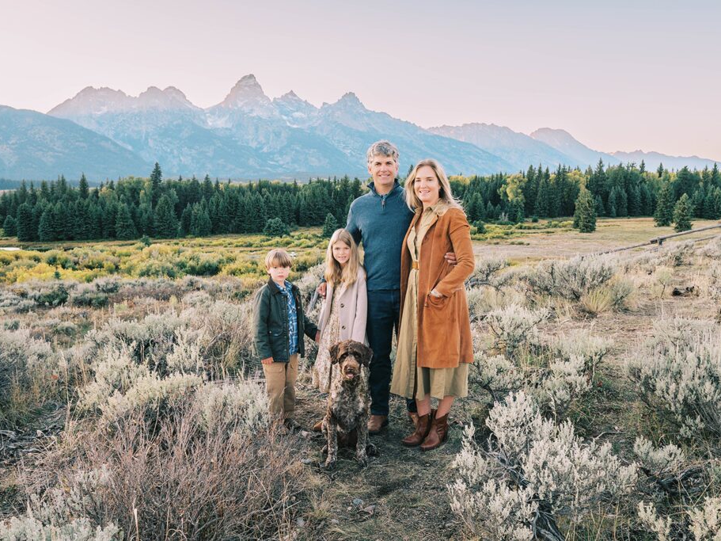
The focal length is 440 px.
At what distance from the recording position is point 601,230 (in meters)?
48.3

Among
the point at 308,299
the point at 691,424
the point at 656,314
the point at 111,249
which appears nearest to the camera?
the point at 691,424

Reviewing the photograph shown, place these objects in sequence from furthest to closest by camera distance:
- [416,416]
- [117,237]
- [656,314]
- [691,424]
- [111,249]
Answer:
[117,237], [111,249], [656,314], [416,416], [691,424]

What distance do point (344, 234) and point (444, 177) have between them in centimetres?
93

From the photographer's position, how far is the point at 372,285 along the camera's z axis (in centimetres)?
372

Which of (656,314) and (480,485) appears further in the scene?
(656,314)

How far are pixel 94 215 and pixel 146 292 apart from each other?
171 ft

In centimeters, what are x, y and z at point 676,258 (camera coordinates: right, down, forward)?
(831, -31, 1141)

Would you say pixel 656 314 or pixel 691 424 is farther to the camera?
pixel 656 314

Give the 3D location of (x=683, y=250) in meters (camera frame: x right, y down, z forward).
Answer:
(9.45, -0.58, 12.69)

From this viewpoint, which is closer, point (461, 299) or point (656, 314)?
point (461, 299)

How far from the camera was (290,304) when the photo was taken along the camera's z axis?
3989 mm

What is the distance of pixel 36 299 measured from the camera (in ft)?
43.9

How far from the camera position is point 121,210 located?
57.9 metres

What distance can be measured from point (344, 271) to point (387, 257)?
379 mm

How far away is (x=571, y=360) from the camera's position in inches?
158

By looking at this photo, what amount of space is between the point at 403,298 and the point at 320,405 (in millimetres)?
1691

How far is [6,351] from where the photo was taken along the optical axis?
4.79 metres

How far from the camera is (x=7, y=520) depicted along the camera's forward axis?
2.66 m

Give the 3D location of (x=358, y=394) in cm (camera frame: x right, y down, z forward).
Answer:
(-1, 94, 340)

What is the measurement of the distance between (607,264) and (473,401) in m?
4.73

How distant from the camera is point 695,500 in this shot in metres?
2.46

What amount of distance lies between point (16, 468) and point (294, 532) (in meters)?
2.32
